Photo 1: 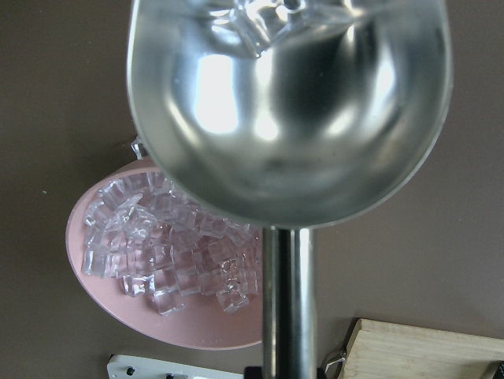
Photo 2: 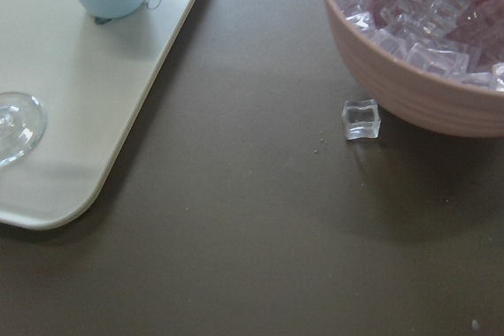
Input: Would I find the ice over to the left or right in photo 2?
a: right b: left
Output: a: right
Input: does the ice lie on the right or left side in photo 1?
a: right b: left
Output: b: left
